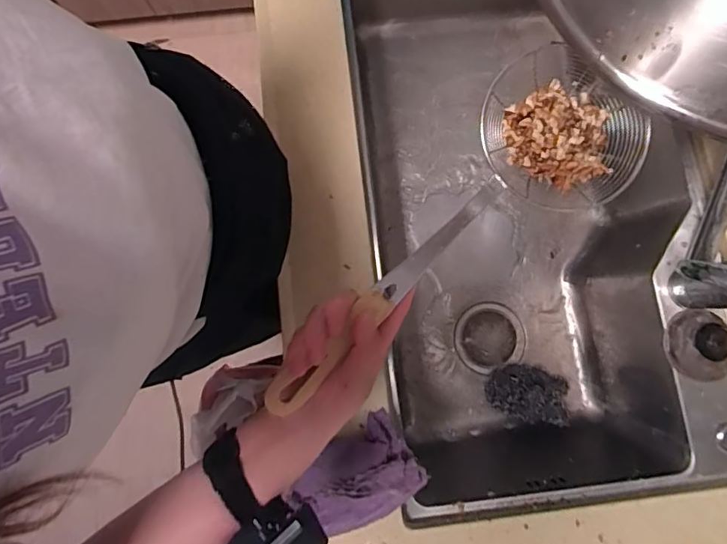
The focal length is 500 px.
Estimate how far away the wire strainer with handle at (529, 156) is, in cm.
42.3
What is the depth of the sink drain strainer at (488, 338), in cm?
79.8
